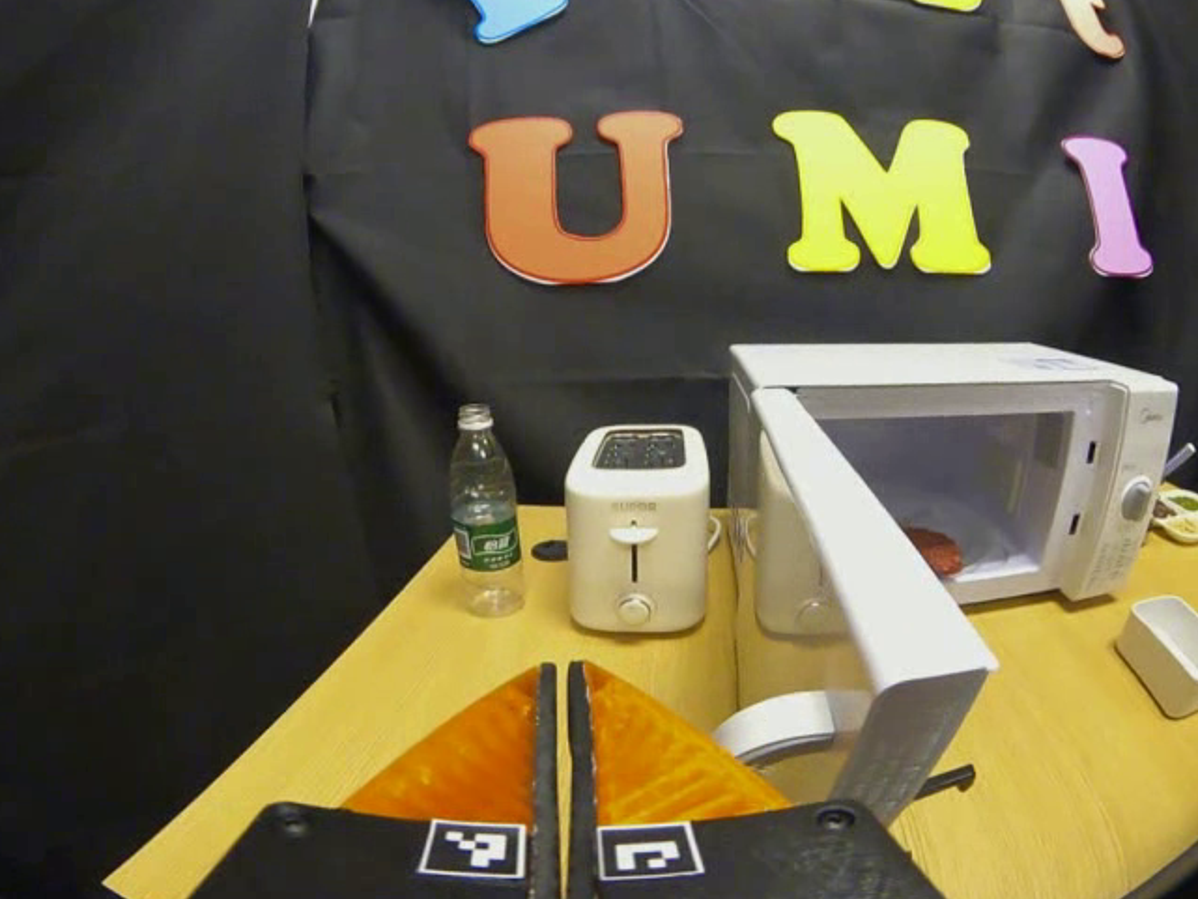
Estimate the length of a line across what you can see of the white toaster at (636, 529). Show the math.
True size ≈ 11.4 cm
Edge pixels: (566, 532), (708, 526)
Size in pixels = √((708 - 566)² + (532 - 526)²) = 142 px
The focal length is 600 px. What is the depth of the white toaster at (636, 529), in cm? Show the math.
Depth = focal length · true size / size in pixels = 600 · 11.4 / 142 = 48.2 cm
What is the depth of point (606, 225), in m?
0.799
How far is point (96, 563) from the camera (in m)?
0.504
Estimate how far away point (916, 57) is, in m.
0.707
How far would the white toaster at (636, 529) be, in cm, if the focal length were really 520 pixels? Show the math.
Depth = focal length · true size / size in pixels = 520 · 11.4 / 142 = 41.7 cm
